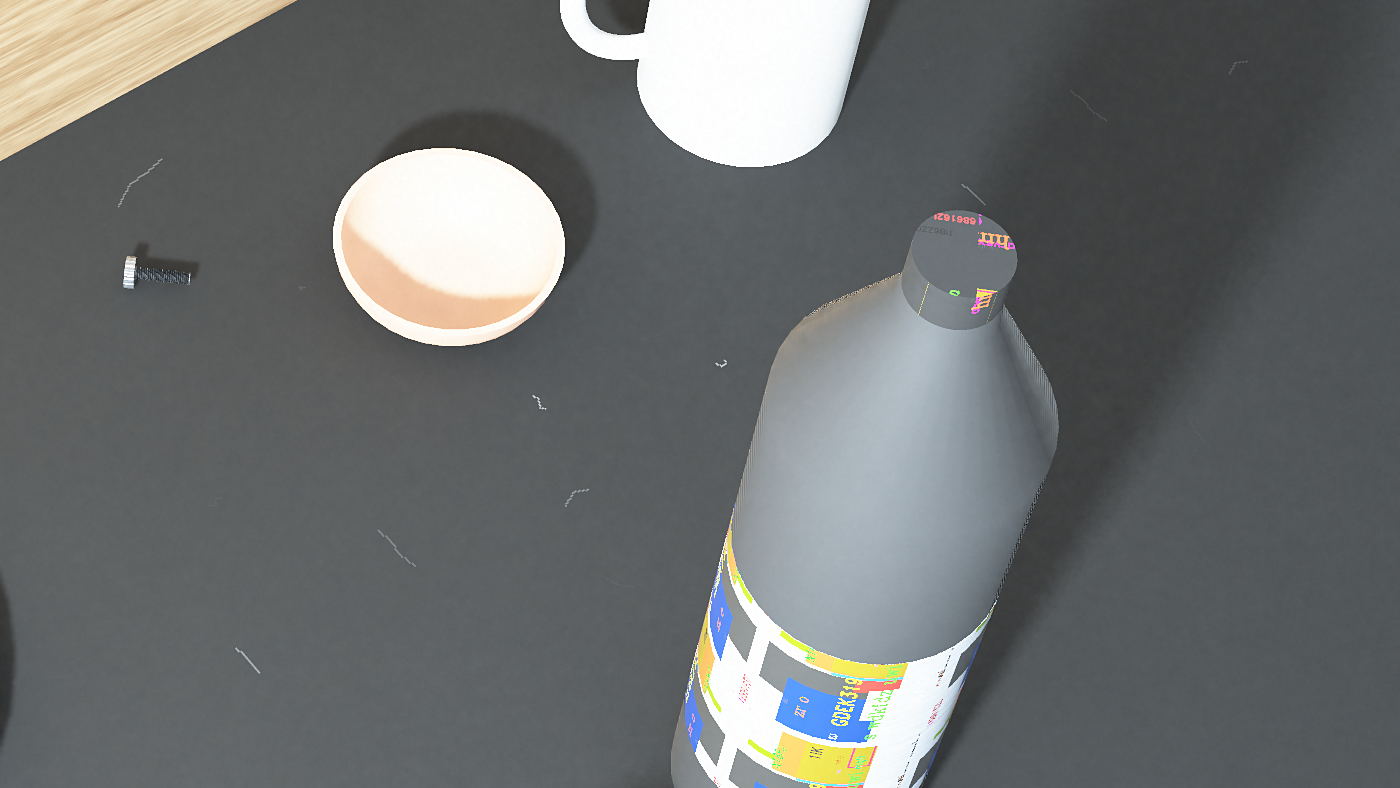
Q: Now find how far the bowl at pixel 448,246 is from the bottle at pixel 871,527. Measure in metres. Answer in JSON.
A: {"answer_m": 0.36}
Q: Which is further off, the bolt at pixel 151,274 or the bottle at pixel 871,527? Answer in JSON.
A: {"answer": "bolt"}
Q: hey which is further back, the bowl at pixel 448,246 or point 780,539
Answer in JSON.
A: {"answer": "bowl at pixel 448,246"}
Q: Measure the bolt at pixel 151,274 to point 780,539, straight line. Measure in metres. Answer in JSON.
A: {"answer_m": 0.35}
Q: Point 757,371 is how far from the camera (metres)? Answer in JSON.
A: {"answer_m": 1.31}
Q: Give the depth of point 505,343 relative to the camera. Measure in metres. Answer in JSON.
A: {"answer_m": 1.31}
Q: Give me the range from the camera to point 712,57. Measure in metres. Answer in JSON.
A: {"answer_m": 1.32}
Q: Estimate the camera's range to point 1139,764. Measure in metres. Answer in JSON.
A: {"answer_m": 1.24}
